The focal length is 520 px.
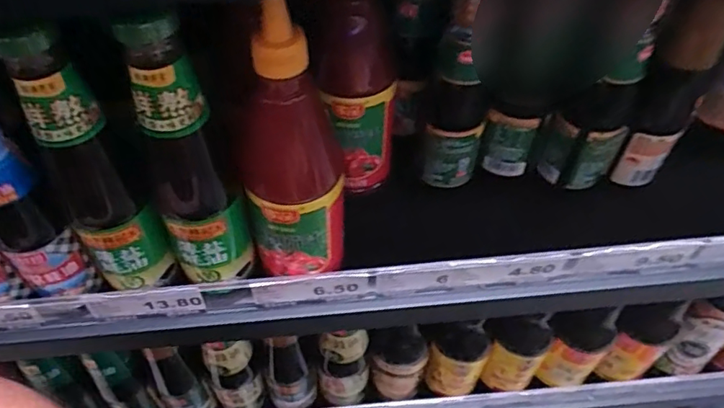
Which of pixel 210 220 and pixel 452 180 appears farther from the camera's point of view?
pixel 452 180

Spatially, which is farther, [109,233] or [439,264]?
[439,264]

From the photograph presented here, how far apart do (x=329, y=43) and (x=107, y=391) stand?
421 millimetres

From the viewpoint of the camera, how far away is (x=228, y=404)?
1.951ft

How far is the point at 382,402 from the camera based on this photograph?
0.644 m

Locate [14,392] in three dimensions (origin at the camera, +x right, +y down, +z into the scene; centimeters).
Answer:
(-23.4, 12.7, 32.8)

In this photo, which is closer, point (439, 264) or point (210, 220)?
point (210, 220)

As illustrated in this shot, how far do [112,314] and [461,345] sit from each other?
1.215ft

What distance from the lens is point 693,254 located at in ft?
1.458

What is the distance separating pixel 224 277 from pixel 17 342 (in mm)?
182

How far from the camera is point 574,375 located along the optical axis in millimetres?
650

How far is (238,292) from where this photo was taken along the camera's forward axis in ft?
1.354

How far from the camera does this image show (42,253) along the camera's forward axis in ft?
1.114

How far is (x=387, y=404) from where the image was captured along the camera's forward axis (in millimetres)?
645

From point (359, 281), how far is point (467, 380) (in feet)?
0.944

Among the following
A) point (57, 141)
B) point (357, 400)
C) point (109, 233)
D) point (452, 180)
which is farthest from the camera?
point (357, 400)

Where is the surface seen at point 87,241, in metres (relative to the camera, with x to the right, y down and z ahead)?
(-0.188, 0.026, 0.338)

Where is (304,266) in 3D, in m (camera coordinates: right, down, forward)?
(-0.045, 0.048, 0.399)

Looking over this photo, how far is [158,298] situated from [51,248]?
0.086m

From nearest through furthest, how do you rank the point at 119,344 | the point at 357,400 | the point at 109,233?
the point at 109,233 → the point at 119,344 → the point at 357,400

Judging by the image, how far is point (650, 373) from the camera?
0.675 meters

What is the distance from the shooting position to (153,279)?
0.386 metres

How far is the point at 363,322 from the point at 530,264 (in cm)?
13.9
